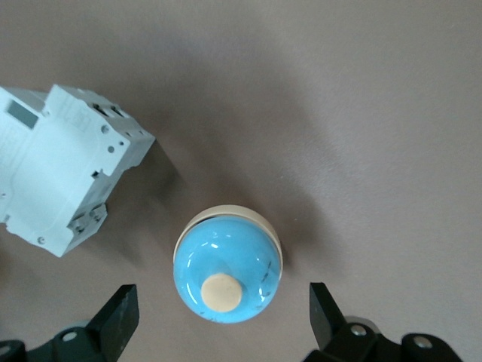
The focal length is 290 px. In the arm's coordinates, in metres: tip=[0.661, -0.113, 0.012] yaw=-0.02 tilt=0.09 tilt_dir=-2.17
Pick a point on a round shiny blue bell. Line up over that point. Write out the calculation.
Round shiny blue bell: pixel (227, 274)
Spot straight below the gripper: (223, 288)
Offset right in the image: about 0.004 m
Offset up in the image: about 0.019 m
Image right, in the arm's axes = (cos(yaw), sin(yaw)) = (cos(-0.02), sin(-0.02)) = (1.000, -0.020)
Image up, in the arm's axes = (-sin(yaw), cos(yaw)) = (0.020, 1.000)
Move = offset right * image right + offset up * image up = 0.004 * (1.000, -0.020) + 0.019 * (0.020, 1.000) = (0.004, 0.019) m
New position = tip + move = (0.661, -0.113) + (0.004, 0.019) = (0.665, -0.094) m
Distance to move = sqrt(0.004^2 + 0.019^2) = 0.019 m
Lined up before moving (within 0.02 m)? 0.019 < 0.02, so yes
